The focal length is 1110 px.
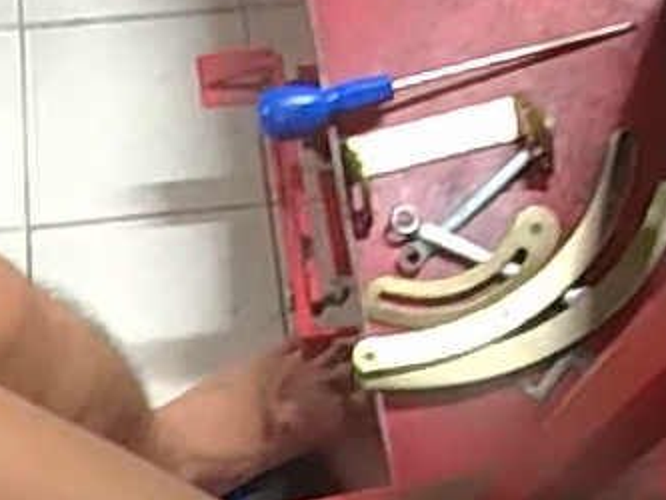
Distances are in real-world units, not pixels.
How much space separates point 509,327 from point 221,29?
0.434 m

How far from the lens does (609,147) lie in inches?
29.42

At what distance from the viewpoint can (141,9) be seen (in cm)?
99.1

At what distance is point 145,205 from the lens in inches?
36.01

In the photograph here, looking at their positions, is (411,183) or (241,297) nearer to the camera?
(411,183)

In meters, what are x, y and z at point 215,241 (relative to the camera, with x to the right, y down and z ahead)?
(-0.097, -0.007, 0.905)

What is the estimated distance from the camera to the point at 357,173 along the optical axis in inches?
28.71

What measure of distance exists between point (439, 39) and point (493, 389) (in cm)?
25.7

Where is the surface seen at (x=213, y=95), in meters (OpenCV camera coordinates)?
(-0.091, -0.118, 0.841)

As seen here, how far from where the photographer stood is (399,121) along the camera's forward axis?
29.81 inches

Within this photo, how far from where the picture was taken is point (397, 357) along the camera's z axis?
670mm

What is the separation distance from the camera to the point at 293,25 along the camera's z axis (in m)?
0.979

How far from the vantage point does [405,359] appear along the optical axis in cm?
67.1

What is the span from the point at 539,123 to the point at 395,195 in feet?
0.342

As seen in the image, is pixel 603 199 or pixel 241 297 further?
pixel 241 297

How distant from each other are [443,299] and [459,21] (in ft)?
0.681

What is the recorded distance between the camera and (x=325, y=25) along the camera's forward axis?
0.789 meters

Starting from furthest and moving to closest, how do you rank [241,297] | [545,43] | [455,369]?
[241,297], [545,43], [455,369]

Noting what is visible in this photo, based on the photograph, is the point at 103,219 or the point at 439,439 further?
the point at 103,219

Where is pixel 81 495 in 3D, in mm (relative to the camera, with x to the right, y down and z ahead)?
(-56, 54, 245)

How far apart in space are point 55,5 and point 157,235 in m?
0.242

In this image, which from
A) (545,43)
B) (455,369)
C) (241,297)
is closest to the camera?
(455,369)

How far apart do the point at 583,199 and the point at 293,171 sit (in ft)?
0.654
